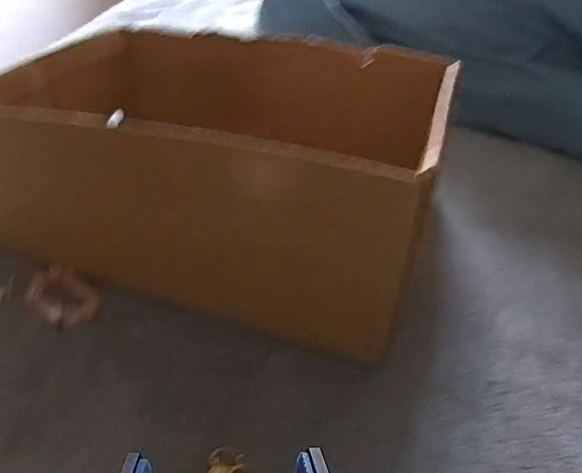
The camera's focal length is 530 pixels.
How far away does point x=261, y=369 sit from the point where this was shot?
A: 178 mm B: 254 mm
B
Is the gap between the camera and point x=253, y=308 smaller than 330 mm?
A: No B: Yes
B
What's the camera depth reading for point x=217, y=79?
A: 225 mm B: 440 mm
B
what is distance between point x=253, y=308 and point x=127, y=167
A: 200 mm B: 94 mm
B
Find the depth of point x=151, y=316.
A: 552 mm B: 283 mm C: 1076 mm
B
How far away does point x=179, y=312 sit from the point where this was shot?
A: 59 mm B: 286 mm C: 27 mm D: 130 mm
B
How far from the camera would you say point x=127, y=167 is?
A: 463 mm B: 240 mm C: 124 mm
B
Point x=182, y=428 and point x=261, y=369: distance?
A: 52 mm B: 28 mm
A
